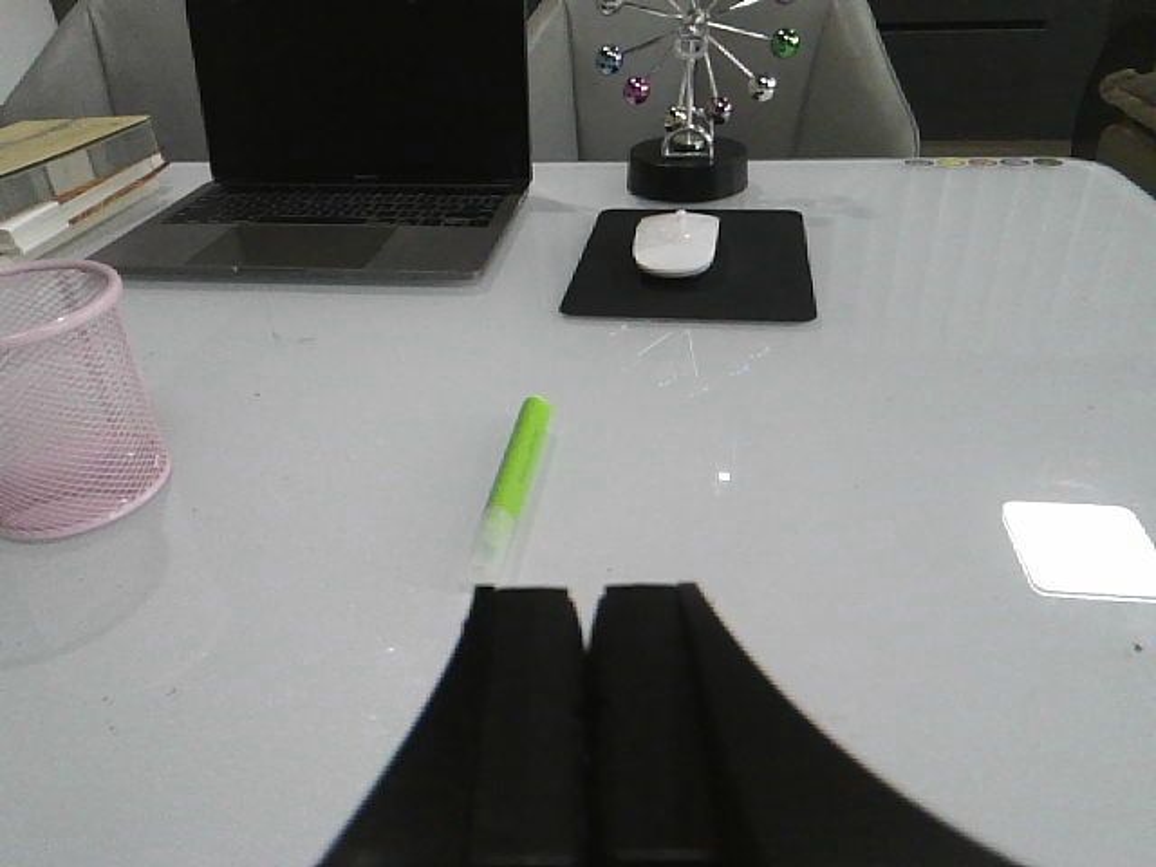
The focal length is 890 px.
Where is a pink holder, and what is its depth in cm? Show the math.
Location: (62, 403)
Opposite edges: (85, 261), (85, 531)
Apparent span = 531 - 261 = 270 px
Real span ≈ 12.5 cm
Depth = focal length * real span / apparent span = 890 * 12.5 / 270 = 41.2 cm
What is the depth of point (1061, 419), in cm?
44.9
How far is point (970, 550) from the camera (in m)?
0.37
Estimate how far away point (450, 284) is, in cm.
62.8
